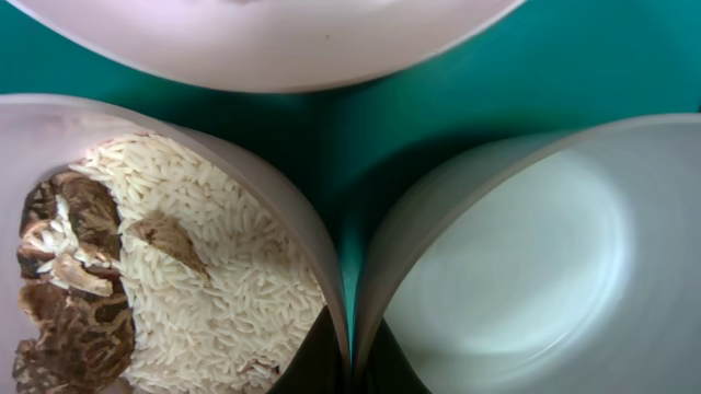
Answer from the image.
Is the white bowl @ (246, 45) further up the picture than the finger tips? Yes
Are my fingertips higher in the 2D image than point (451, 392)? Yes
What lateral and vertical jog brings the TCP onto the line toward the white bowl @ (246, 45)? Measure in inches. 1.1 to the left and 2.6 up
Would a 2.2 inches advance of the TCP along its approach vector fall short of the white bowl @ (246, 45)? No
